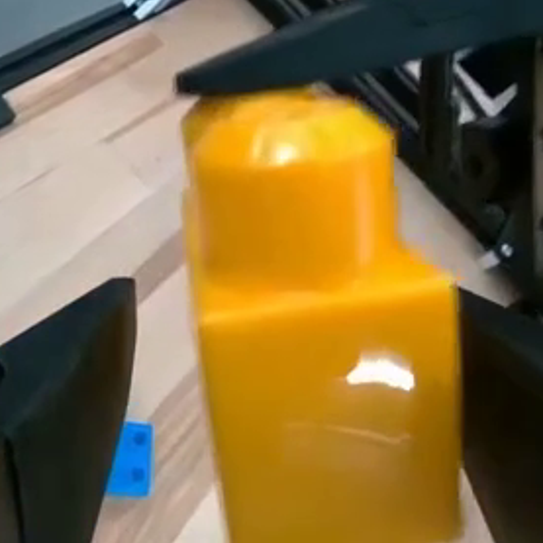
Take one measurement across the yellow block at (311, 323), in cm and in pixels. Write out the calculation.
Actual size ≈ 3.2 cm
Opposite edges: (199, 336), (456, 307)
Apparent size = √((456 - 199)² + (336 - 307)²) = 259 px
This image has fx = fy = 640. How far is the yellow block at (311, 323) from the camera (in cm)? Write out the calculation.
Depth = focal length · actual size / apparent size = 640 · 3.2 / 259 = 7.9 cm
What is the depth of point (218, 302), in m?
0.08
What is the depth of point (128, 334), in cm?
9.9
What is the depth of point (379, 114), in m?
0.51
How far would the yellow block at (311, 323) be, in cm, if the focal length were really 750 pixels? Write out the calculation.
Depth = focal length · actual size / apparent size = 750 · 3.2 / 259 = 9.3 cm
